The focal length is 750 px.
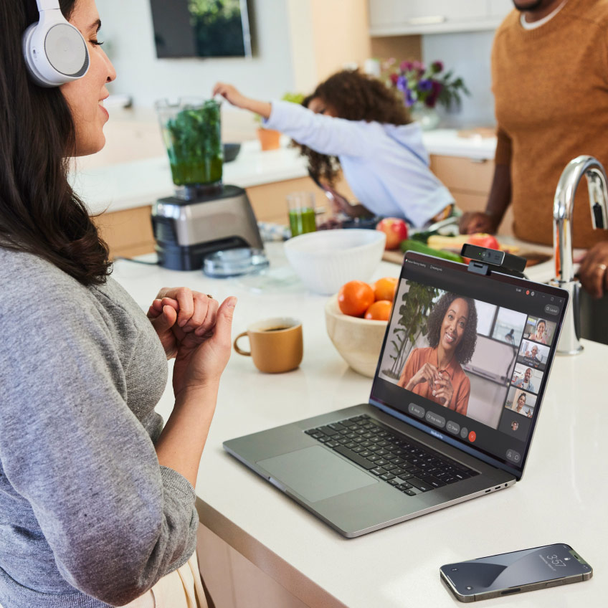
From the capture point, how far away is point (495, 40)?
2.26 metres

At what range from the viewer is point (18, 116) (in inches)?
26.6

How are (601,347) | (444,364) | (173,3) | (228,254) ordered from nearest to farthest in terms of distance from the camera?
(444,364)
(601,347)
(228,254)
(173,3)

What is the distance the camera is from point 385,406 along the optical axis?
111 cm

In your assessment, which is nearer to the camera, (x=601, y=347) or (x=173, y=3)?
(x=601, y=347)

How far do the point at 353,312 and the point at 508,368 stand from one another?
1.33 feet

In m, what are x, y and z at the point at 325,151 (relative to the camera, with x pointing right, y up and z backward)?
(0.07, 0.50, -2.47)

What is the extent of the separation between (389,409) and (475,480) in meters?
0.21

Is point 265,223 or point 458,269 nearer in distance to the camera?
point 458,269

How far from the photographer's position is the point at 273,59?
4801mm

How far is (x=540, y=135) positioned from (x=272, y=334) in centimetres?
123

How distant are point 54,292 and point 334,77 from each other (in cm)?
218

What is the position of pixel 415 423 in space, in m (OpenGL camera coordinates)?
(0.16, -0.17, -1.06)

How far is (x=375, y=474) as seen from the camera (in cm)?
95

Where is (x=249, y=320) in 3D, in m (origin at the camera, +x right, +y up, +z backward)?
(-0.12, -0.03, -1.62)

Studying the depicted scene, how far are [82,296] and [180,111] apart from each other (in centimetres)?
146

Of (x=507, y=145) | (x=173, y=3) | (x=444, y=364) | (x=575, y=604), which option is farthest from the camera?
(x=173, y=3)

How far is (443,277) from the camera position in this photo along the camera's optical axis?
3.42 ft

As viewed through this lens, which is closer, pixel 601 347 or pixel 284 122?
pixel 601 347

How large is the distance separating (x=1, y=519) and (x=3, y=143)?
38 centimetres

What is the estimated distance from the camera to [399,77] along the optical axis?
416 centimetres

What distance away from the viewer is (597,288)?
166 cm

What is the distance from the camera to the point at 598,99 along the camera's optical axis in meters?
1.99
